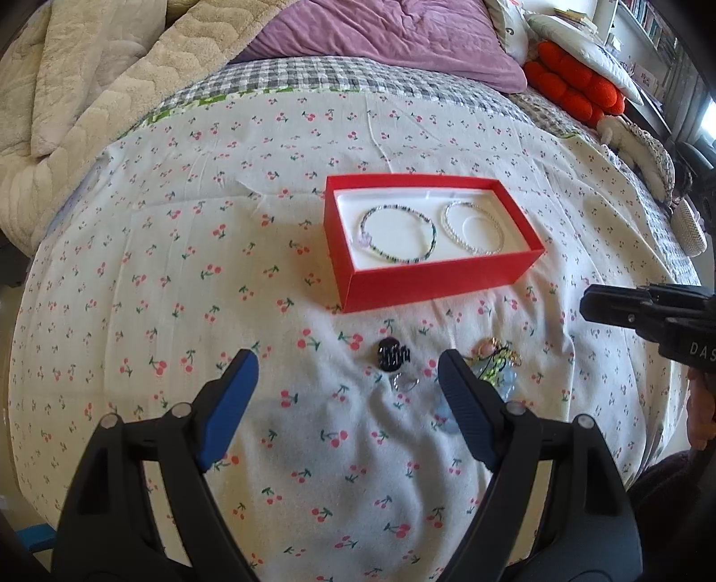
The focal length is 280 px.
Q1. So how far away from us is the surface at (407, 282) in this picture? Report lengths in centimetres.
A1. 18.6cm

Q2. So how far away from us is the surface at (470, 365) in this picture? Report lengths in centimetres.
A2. 19.7cm

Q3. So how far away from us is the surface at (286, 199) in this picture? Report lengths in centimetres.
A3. 25.4cm

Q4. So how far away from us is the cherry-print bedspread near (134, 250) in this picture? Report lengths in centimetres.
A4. 21.5cm

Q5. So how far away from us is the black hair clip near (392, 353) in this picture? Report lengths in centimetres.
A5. 19.0cm

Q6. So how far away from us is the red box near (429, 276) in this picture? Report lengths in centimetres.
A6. 18.4cm

